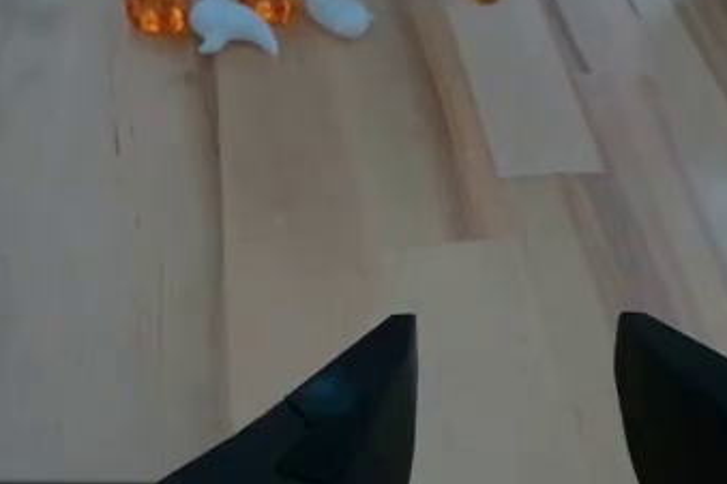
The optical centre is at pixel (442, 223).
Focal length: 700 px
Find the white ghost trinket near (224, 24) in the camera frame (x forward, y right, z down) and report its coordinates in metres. (0.247, -0.080, -0.071)
